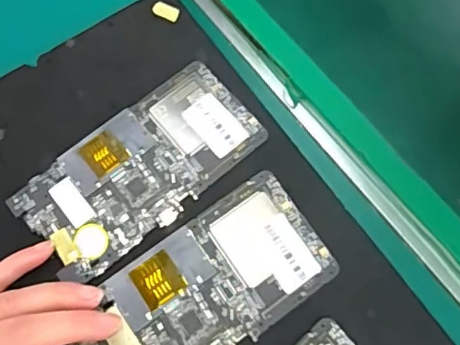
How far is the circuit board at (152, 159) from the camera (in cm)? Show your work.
Endpoints: (45, 238), (237, 98)
Physical size ≈ 15.0 cm
Size in pixels = √((237 - 45)² + (238 - 98)²) = 238 px
Focal length ≈ 540 px
Distance from the camera = focal length · physical size / size in pixels = 540 · 15.0 / 238 = 34.0 cm
